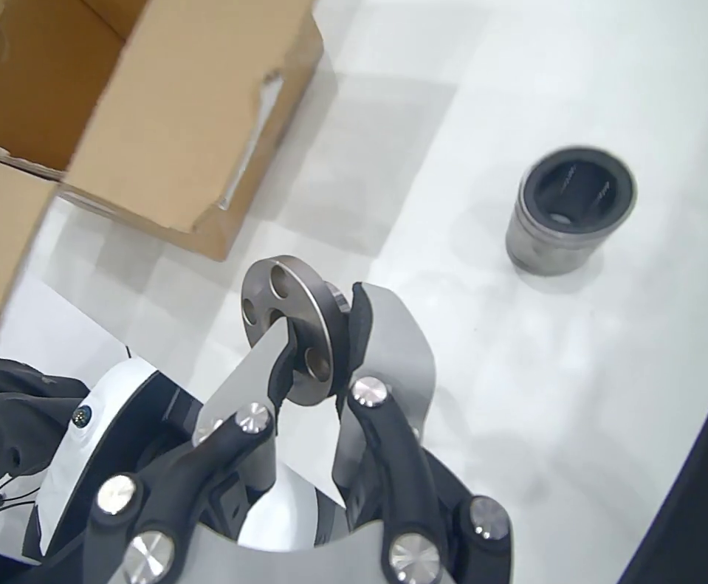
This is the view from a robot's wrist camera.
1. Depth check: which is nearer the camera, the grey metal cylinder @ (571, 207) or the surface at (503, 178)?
The grey metal cylinder @ (571, 207) is in front.
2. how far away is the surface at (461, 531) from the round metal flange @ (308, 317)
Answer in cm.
Straight line: 7.5 cm.
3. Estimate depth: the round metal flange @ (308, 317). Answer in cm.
Looks like 12.0 cm.
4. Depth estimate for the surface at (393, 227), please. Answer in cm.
Somewhere near 29.0 cm.
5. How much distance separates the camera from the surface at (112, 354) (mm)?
It's roughly 1095 mm from the lens.
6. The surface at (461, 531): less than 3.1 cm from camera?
no
